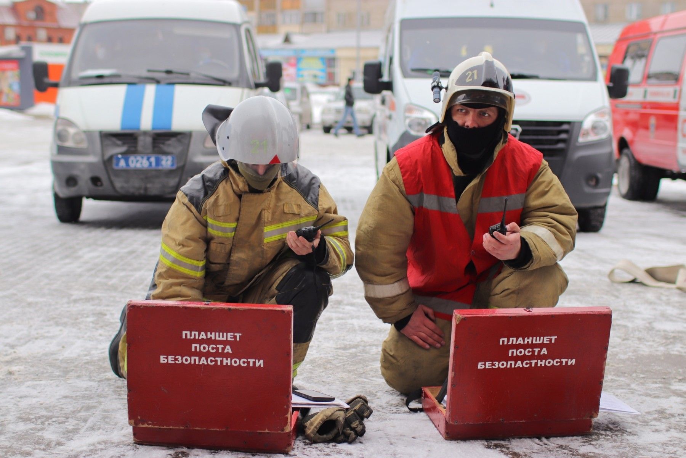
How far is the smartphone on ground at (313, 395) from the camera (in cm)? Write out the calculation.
Edge pixels: (292, 391), (334, 400)
Physical size ≈ 16.1 cm
Size in pixels = sqrt((334 - 292)^2 + (400 - 391)^2) = 43 px
Focal length ≈ 770 px
Distance from the camera = focal length * physical size / size in pixels = 770 * 16.1 / 43 = 288.3 cm
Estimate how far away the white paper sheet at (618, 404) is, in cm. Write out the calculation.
Edge pixels: (599, 409), (639, 413)
Physical size ≈ 15.4 cm
Size in pixels = sqrt((639 - 599)^2 + (413 - 409)^2) = 40 px
Distance from the camera = focal length * physical size / size in pixels = 770 * 15.4 / 40 = 296.4 cm
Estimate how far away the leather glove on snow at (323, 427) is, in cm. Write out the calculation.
Edge pixels: (301, 421), (344, 421)
Physical size ≈ 15.2 cm
Size in pixels = 344 - 301 = 43 px
Distance from the camera = focal length * physical size / size in pixels = 770 * 15.2 / 43 = 272.2 cm
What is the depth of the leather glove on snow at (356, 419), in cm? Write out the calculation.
Edge pixels: (363, 395), (347, 442)
Physical size ≈ 17.8 cm
Size in pixels = sqrt((363 - 347)^2 + (442 - 395)^2) = 50 px
Distance from the camera = focal length * physical size / size in pixels = 770 * 17.8 / 50 = 274.1 cm
